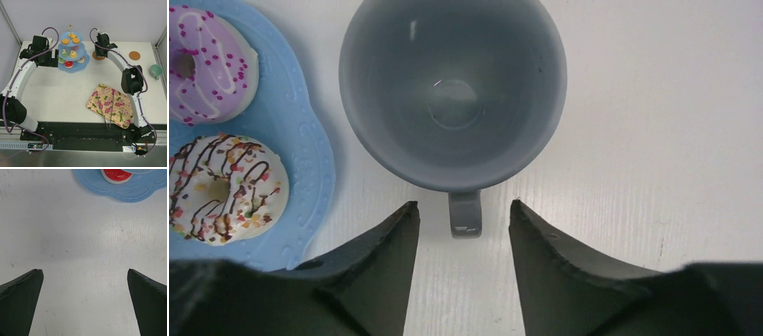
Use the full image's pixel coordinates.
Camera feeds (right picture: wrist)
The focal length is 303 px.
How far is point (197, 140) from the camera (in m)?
0.182
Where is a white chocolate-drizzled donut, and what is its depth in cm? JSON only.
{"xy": [222, 189], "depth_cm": 18.5}
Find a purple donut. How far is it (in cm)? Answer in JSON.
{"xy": [204, 63], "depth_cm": 17.3}
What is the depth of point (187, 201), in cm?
17.8
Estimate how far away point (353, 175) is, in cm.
21.8
